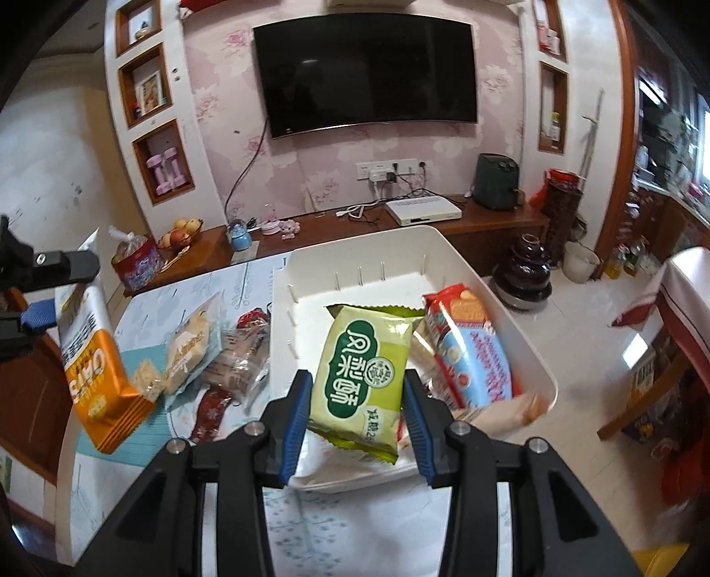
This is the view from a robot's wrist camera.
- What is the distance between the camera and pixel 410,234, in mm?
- Its depth is about 400 mm.
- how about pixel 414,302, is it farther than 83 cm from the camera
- No
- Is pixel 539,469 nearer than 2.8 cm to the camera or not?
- No
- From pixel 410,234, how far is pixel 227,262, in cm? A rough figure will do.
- 103 cm or so.
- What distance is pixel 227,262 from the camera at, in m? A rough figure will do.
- That's 1.17 m.
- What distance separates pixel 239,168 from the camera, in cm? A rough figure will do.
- It's about 117 cm away.
